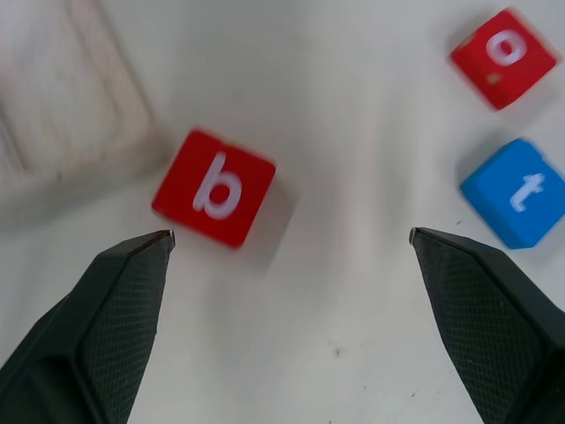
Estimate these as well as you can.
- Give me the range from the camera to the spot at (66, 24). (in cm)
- about 14.0 centimetres
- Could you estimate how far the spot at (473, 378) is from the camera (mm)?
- about 74 millimetres
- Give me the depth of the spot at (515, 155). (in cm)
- about 13.6 centimetres
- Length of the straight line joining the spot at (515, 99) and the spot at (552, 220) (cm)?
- about 5.1 centimetres
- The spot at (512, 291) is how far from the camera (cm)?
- about 6.4 centimetres
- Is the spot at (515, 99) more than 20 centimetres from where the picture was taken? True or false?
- false
